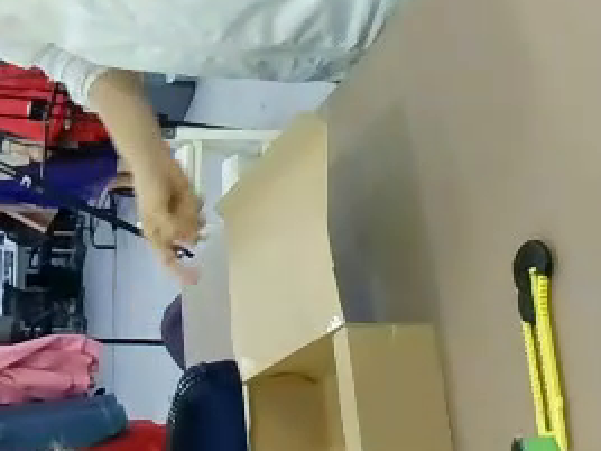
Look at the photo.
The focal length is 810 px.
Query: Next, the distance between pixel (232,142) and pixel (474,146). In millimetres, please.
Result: ~2500 mm
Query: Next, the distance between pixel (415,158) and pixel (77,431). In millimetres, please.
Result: ~1698 mm
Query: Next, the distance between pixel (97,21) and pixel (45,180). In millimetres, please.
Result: ~3877 mm
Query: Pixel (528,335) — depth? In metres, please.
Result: ~0.547 m
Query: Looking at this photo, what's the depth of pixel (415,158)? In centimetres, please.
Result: ~70.4 cm
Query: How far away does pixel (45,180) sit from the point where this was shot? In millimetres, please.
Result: ~4452 mm
